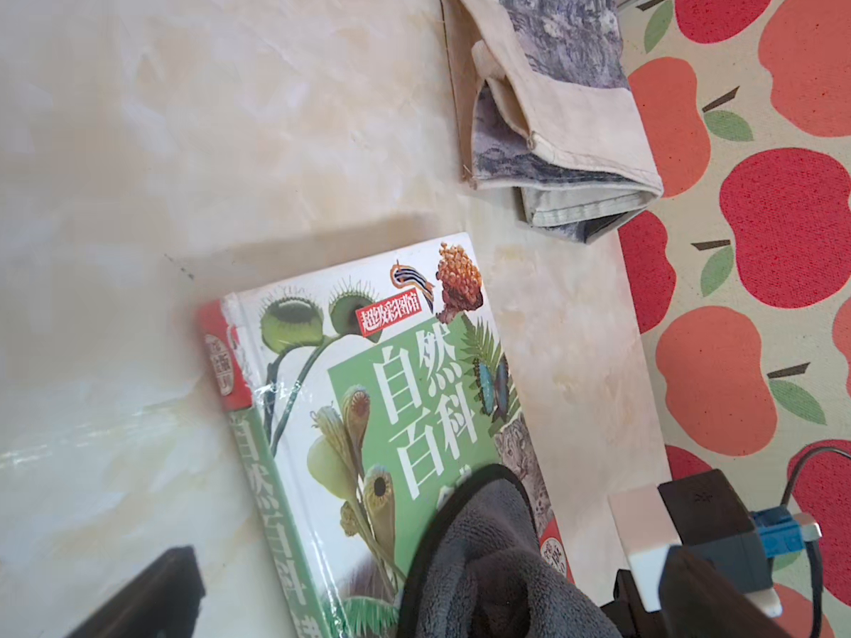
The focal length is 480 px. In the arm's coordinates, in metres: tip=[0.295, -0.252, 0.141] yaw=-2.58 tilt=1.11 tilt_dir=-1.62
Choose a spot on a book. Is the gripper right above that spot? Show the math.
Book: pixel (405, 381)
Spot straight below the gripper: (161, 530)
Error right in the picture ≈ 0.095 m
Error up in the picture ≈ 0.061 m
Picture right, in the arm's axes = (cos(yaw), sin(yaw)) = (cos(-2.58), sin(-2.58)) = (-0.846, -0.533)
Picture up, in the arm's axes = (-sin(yaw), cos(yaw)) = (0.533, -0.846)
Move = error right * picture right + error up * picture up = 0.095 * (-0.846, -0.533) + 0.061 * (0.533, -0.846) = (-0.048, -0.102) m
Goal = tip + move = (0.295, -0.252) + (-0.048, -0.102) = (0.247, -0.354) m
Length of the move = sqrt((-0.048)^2 + (-0.102)^2) = 0.113 m
Lined up (within 0.02 m)? 0.113 >= 0.02, so no
